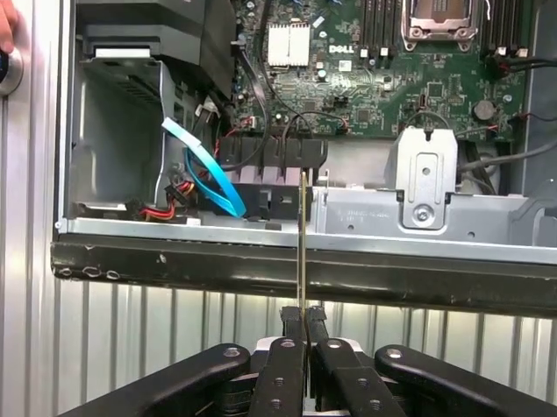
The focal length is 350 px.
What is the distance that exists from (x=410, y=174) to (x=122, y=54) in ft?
0.818

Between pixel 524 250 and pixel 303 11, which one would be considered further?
pixel 303 11

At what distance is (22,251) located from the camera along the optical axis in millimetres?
429

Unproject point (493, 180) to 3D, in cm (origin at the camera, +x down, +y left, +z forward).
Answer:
(-3.1, -23.8, 38.0)

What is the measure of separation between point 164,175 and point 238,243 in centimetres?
8.5

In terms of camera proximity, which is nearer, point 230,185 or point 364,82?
point 230,185

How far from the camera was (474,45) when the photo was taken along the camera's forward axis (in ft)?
1.188

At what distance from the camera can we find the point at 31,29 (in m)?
0.442

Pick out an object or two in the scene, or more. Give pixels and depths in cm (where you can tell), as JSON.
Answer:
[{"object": "blue strap", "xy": [213, 179]}, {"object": "ram", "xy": [303, 249]}, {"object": "drive cage", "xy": [425, 179], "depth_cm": 29.1}]

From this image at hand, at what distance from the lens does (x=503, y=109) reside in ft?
1.184

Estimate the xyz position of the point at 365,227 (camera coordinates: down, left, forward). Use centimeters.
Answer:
(1.6, -7.5, 29.7)

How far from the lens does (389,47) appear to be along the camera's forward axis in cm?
36.8

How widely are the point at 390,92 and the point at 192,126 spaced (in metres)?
0.213

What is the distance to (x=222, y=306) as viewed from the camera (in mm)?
394

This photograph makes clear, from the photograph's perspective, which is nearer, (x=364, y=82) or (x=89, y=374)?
(x=364, y=82)

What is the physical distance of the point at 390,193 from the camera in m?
0.296

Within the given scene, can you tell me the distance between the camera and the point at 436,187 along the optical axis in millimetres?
290
